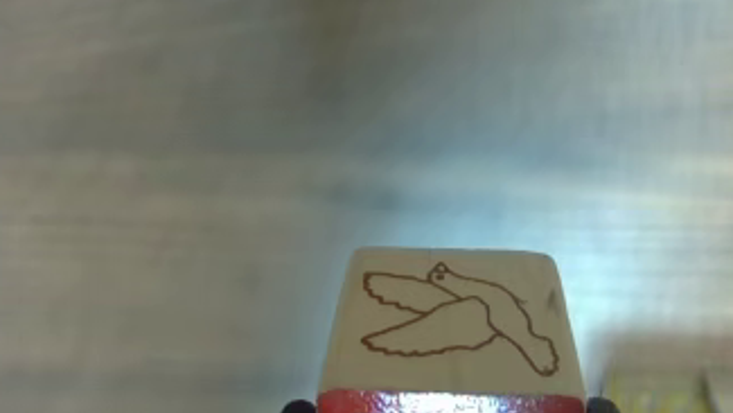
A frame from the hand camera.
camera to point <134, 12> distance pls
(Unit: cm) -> Approximately 18.4 centimetres.
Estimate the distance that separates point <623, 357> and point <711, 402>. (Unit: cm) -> Approximately 2.9 centimetres.
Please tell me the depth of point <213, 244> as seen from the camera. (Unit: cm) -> Approximately 21.4 centimetres.
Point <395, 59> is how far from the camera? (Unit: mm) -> Approximately 181 millimetres.
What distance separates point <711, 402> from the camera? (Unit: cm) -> Approximately 21.1 centimetres.
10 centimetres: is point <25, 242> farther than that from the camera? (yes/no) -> Yes.
